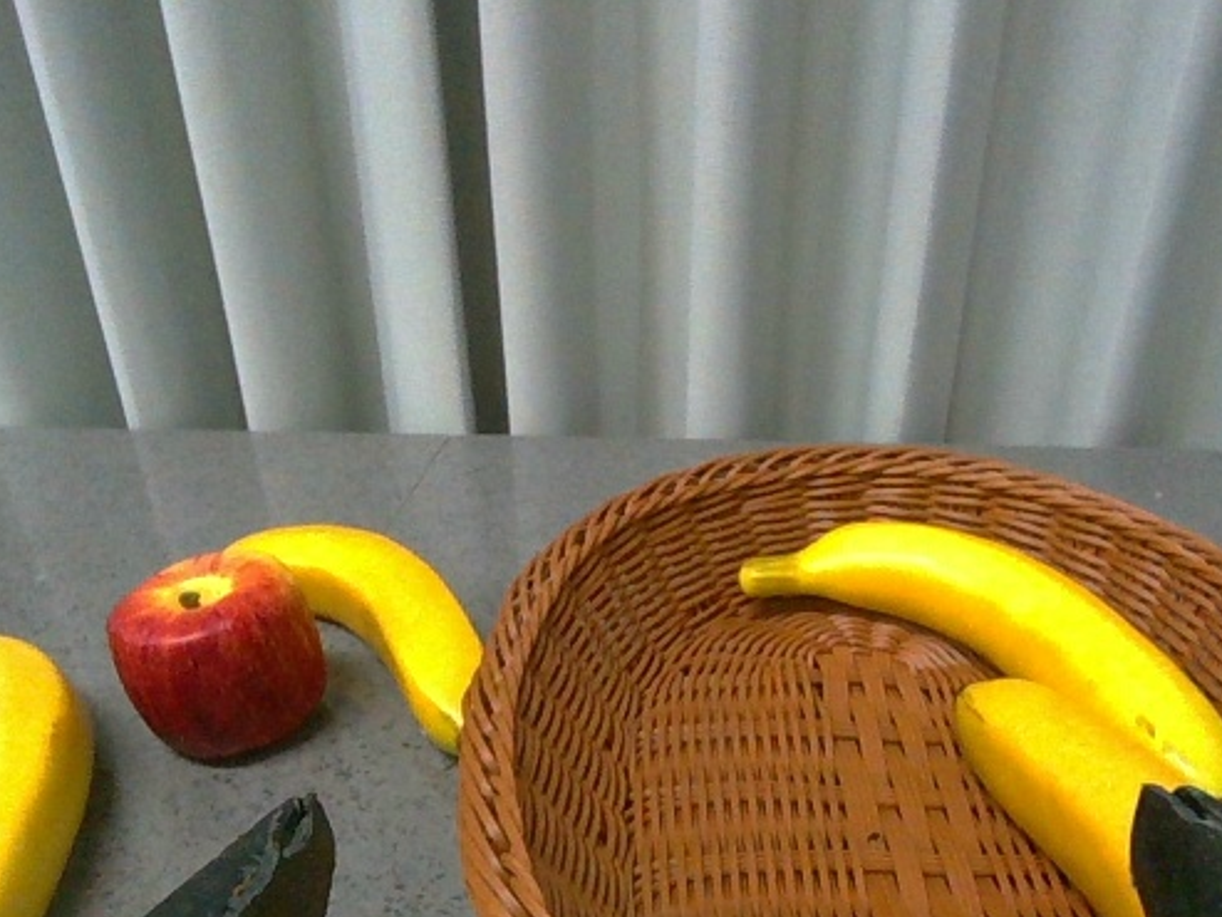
[request] Looking from the camera, on which side of the smooth yellow banana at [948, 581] would you find the apple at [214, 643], right or left?
[reply] left
[request] Turning the picture 90 degrees anticlockwise into portrait, which half would hold the smooth yellow banana, the top or bottom?
[reply] top
[request] Would a gripper entering from the right border of the photo reach the apple sooner than one entering from the left border?
[reply] no
